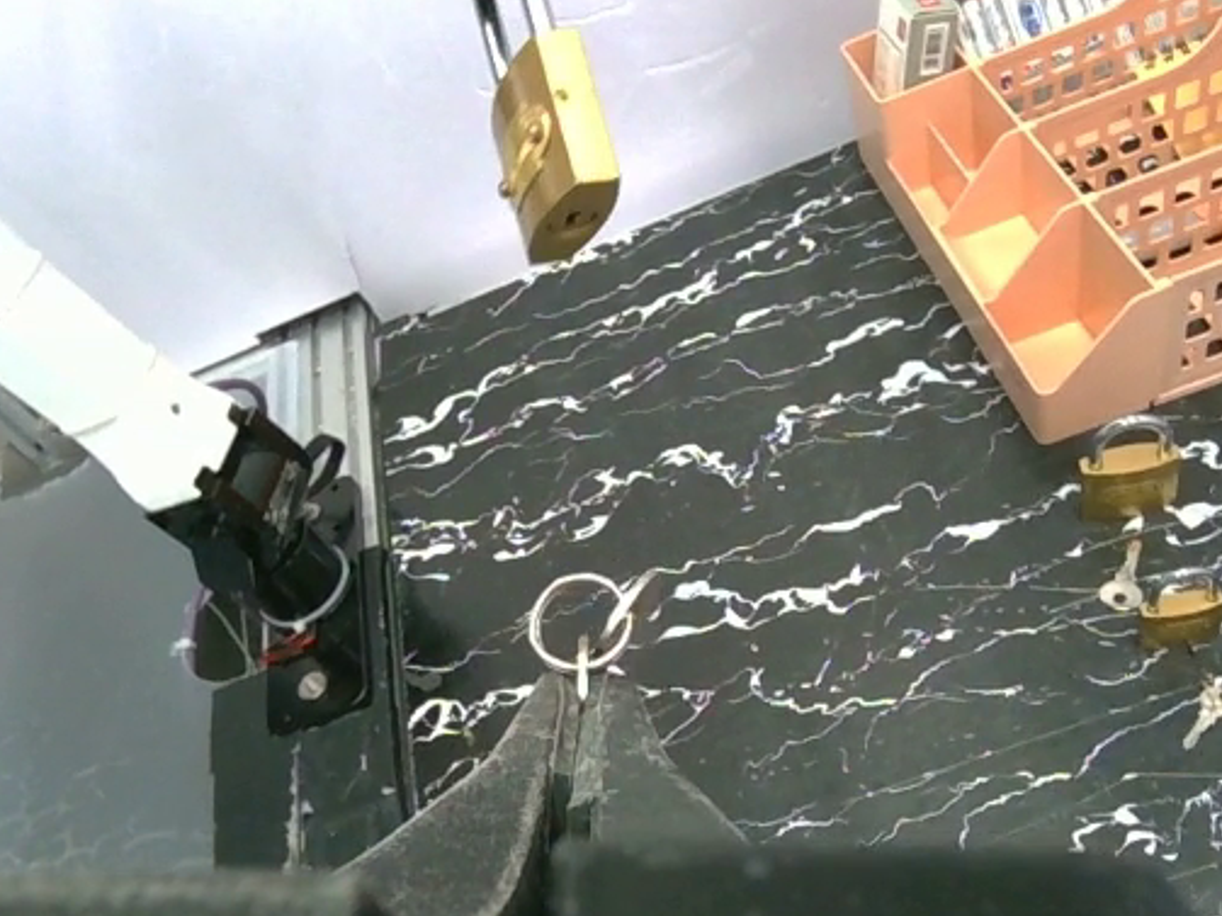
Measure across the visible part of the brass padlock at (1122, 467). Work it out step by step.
True size ≈ 4.8 cm
Edge pixels: (1079, 470), (1179, 465)
Size in pixels = √((1179 - 1079)² + (470 - 465)²) = 100 px
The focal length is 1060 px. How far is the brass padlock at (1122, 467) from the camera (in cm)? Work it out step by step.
Distance = focal length × true size / size in pixels = 1060 × 4.8 / 100 = 50.9 cm
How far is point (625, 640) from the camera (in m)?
0.611
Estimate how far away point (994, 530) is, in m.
0.577
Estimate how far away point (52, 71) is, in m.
0.702
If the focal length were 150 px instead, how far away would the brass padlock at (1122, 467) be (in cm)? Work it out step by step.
Distance = focal length × true size / size in pixels = 150 × 4.8 / 100 = 7.2 cm
